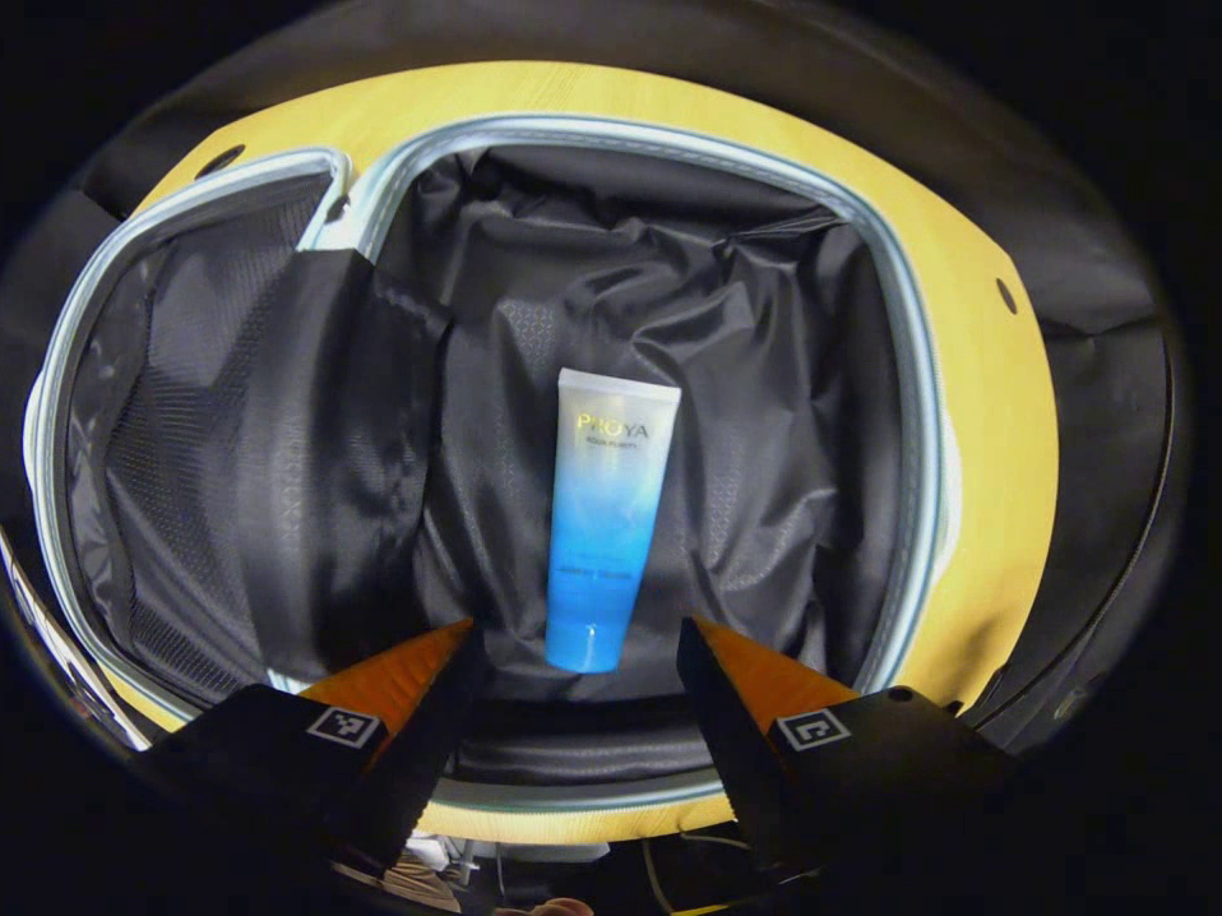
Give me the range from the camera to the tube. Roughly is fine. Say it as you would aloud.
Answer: one hundred forty-four millimetres
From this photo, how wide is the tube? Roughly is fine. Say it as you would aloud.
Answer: thirty-nine millimetres
